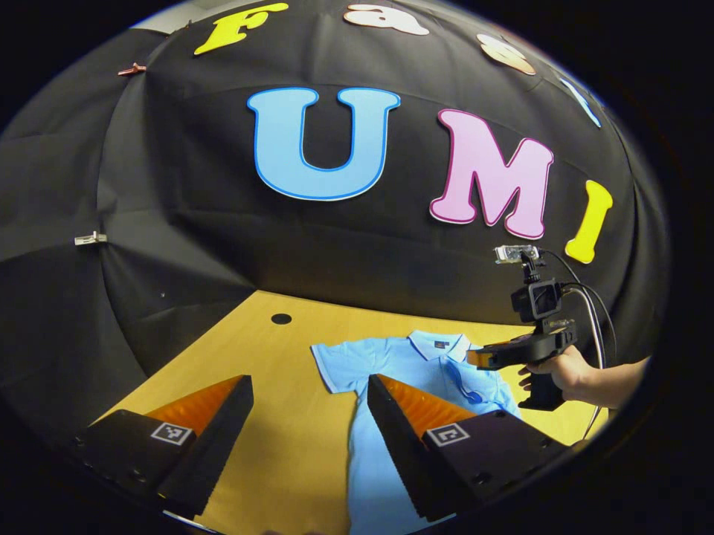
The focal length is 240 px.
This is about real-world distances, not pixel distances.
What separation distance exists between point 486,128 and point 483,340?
23.43 inches

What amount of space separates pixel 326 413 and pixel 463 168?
1.934 feet

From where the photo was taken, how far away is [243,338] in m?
0.453

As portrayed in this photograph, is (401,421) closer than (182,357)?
Yes

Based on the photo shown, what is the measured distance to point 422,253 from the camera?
1.807 feet

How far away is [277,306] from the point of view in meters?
0.614

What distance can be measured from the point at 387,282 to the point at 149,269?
0.653m

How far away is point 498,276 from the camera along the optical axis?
56.2 centimetres

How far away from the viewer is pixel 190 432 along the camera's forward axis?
5.5cm

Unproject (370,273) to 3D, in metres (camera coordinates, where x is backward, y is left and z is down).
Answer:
(-0.594, -0.032, 0.015)

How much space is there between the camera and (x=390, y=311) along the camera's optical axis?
2.151 feet

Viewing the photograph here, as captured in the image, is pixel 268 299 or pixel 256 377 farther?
pixel 268 299

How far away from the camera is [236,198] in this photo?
0.498 metres

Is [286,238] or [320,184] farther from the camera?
[286,238]

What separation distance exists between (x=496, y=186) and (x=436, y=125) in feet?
0.669

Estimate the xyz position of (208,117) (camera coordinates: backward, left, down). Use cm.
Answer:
(-40.0, 34.7, -44.1)

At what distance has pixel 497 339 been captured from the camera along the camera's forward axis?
563 mm

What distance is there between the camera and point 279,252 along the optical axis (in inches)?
22.77

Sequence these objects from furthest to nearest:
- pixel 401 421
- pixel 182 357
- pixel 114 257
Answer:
1. pixel 114 257
2. pixel 182 357
3. pixel 401 421

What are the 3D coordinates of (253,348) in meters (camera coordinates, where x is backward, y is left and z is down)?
(-0.430, 0.205, 0.187)

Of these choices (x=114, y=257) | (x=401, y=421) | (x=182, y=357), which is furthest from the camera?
(x=114, y=257)

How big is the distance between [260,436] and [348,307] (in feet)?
1.503

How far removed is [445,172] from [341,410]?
1.800ft
